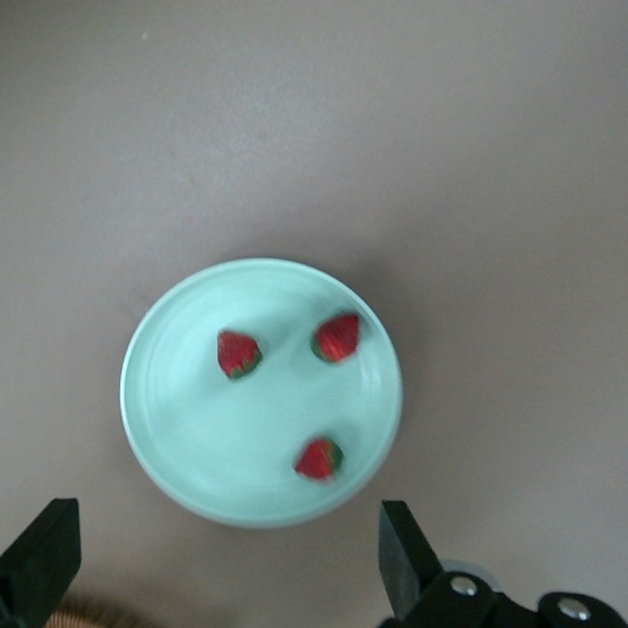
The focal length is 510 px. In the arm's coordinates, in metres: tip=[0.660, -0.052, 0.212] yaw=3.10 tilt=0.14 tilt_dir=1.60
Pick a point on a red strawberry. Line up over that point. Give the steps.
Red strawberry: at (240, 353)
Where the gripper would land: (245, 346)
Error right in the image ~ -0.004 m
Error up in the image ~ -0.003 m
Image right, in the arm's axes = (cos(yaw), sin(yaw)) = (cos(3.10), sin(3.10)) = (-0.999, 0.042)
Image up, in the arm's axes = (-sin(yaw), cos(yaw)) = (-0.042, -0.999)
Move = error right * image right + error up * image up = -0.004 * (-0.999, 0.042) + (-0.003) * (-0.042, -0.999) = (0.004, 0.003) m
New position = tip + move = (0.660, -0.052) + (0.004, 0.003) = (0.664, -0.049) m
Distance to move = sqrt(0.004**2 + 0.003**2) = 0.005 m
Lined up before the move (within 0.02 m)? 0.005 < 0.02, so yes
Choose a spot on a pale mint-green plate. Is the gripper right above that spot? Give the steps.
Pale mint-green plate: at (216, 441)
Where the gripper would land: (245, 346)
Error right in the image ~ -0.025 m
Error up in the image ~ -0.078 m
Image right, in the arm's axes = (cos(yaw), sin(yaw)) = (cos(3.10), sin(3.10)) = (-0.999, 0.042)
Image up, in the arm's axes = (-sin(yaw), cos(yaw)) = (-0.042, -0.999)
Move = error right * image right + error up * image up = -0.025 * (-0.999, 0.042) + (-0.078) * (-0.042, -0.999) = (0.028, 0.077) m
New position = tip + move = (0.660, -0.052) + (0.028, 0.077) = (0.688, 0.025) m
Distance to move = sqrt(0.028**2 + 0.077**2) = 0.082 m
Lined up (within 0.02 m)? 0.082 >= 0.02, so no
